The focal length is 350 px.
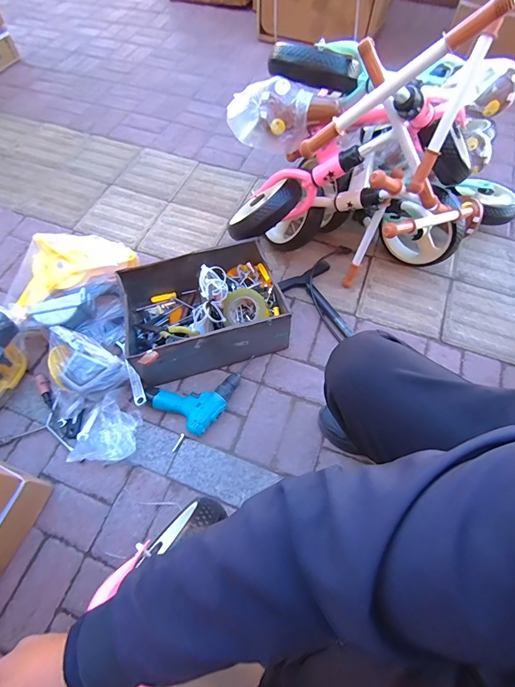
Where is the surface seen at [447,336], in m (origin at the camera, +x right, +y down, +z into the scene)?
(0.541, -0.020, 1.009)

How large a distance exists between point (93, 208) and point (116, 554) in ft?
3.503

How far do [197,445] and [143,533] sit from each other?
216 millimetres

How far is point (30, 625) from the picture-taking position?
72.0 cm

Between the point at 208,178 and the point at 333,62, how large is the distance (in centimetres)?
62.5

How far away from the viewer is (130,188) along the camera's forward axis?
127.7 centimetres

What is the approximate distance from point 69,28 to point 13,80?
51.6cm

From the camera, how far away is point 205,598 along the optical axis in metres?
0.267

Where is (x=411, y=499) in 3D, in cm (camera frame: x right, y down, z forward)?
(9.7, 9.8, 22.2)

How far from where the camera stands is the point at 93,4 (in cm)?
197.0

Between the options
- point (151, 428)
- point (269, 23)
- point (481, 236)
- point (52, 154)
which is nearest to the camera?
point (151, 428)

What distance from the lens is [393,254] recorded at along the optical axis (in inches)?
43.92

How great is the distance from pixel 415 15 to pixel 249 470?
2.236 m

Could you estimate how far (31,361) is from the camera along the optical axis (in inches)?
37.87

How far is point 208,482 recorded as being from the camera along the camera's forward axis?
2.750 ft

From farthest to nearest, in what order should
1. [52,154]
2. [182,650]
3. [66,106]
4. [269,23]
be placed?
[269,23] → [66,106] → [52,154] → [182,650]

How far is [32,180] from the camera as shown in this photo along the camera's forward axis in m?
1.265

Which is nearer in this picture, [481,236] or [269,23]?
[481,236]

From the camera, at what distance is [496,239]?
118.0 centimetres

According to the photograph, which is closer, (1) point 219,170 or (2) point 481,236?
(2) point 481,236

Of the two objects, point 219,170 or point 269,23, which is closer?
point 219,170

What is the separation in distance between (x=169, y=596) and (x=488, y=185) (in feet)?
4.586

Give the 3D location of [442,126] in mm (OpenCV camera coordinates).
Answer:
(355, -416, 678)
